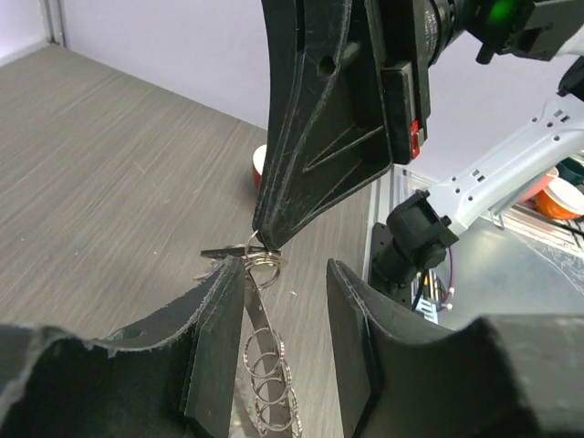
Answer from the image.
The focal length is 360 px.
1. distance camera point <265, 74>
Maybe 0.705 m.
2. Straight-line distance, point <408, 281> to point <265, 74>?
About 0.474 m apart.
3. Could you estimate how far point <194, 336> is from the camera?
Close to 0.071 m.
